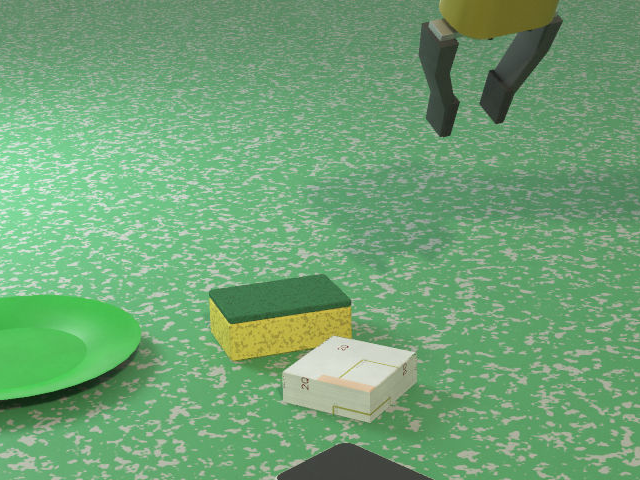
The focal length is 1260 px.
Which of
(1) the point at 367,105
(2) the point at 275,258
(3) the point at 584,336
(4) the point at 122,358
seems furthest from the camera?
(1) the point at 367,105

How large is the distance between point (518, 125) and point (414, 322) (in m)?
0.75

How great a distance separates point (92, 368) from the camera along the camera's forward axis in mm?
1027

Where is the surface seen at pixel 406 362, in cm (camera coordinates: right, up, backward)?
(6.8, -9.7, -99.4)

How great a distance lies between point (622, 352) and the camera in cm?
106.6

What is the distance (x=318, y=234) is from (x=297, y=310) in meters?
0.32

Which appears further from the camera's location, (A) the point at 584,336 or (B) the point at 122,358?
(A) the point at 584,336

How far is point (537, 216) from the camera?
1419mm

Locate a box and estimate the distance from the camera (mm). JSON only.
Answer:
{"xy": [350, 378], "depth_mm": 965}

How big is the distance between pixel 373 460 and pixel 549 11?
0.34m

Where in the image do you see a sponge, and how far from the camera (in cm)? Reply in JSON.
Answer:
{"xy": [278, 316], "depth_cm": 106.3}

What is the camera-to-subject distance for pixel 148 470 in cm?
89.1

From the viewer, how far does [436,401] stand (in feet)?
3.23

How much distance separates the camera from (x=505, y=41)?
2458mm

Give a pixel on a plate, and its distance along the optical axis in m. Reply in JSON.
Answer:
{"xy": [7, 348], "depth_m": 1.089}

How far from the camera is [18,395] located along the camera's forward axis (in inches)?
38.28

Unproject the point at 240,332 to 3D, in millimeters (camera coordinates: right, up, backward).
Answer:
(-67, -78, -1055)

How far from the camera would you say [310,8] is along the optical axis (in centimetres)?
292.3

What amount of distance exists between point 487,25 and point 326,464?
32.7cm
